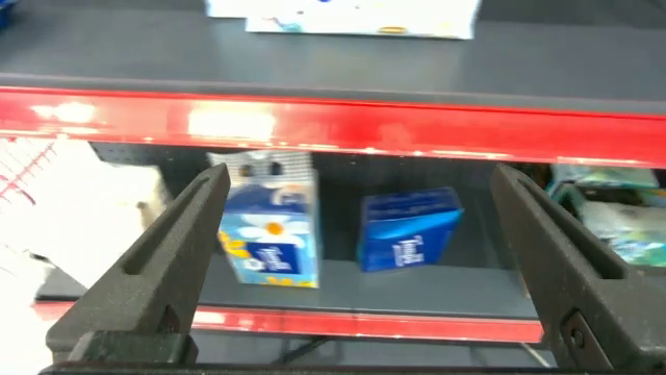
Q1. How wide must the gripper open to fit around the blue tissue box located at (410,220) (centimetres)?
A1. 14.1 centimeters

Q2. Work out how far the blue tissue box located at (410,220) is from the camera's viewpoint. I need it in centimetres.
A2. 47.2 centimeters

